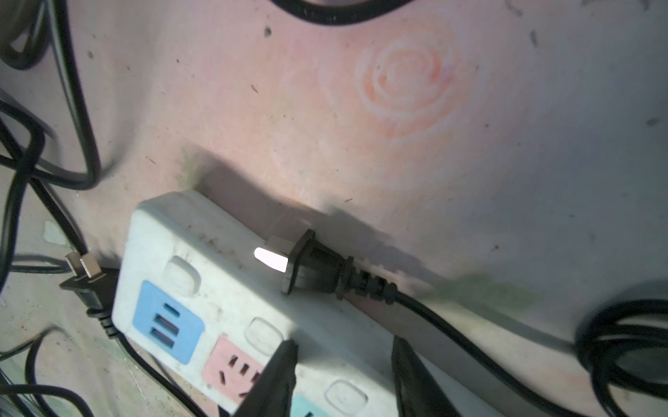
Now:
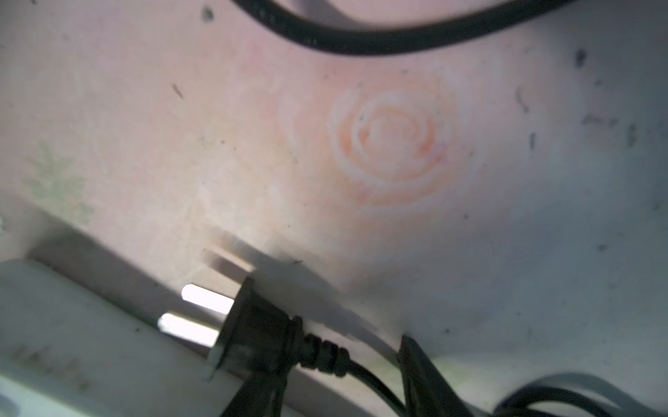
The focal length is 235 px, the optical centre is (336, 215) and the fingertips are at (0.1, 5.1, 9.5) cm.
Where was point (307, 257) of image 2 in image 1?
[354, 194]
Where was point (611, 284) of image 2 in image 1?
out of view
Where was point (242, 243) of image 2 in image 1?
[305, 192]
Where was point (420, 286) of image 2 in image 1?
[458, 204]
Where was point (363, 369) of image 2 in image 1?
[411, 299]
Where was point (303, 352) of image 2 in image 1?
[354, 281]
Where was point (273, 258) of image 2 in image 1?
[329, 201]
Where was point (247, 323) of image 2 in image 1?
[310, 255]
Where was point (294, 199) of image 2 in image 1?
[338, 146]
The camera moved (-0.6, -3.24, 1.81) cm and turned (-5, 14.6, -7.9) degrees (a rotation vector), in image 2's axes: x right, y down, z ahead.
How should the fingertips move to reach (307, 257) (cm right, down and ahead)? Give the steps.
Match in image 1: (354, 194)
Lens distortion: small
Without the rotation = (354, 194) rotated by (5, -14.6, 7.9) degrees = (298, 171)
Disparity in y = 171 − 257 = -86 px
Pixels from centre = 171 − 215 = -44 px
Depth = (focal length × move down − pixels from centre × move ahead) ÷ disparity = (235 × (-3.24) − (-44) × 1.81) ÷ (-86) = (-761.4 − (-79.64)) ÷ (-86) = -681.76 ÷ (-86) = 7.9 cm
Right of the camera = (x − centre x) × depth ÷ focal length = (307 − 336) × 7.9 ÷ 235 = -1.0 cm
Down from the camera = (y − centre y) × depth ÷ focal length = (257 − 215) × 7.9 ÷ 235 = 1.4 cm
Offset = (right, down, depth) − fingertips = (-1.0, 1.4, 7.9) − (0.1, 5.1, 9.5) = (-1.1, -3.7, -1.6) cm
Between the fingers? no
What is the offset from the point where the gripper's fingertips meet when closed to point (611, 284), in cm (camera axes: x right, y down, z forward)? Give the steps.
Match in image 1: out of view, so can't triangulate
Estimated depth ≈ 8.2 cm
Right of the camera ≈ 9.6 cm
Down from the camera ≈ 2.2 cm
Offset = (right, down, depth) − fingertips = (9.6, 2.2, 8.2) − (0.1, 5.1, 9.5) = (9.5, -2.9, -1.3) cm
Between the fingers? no
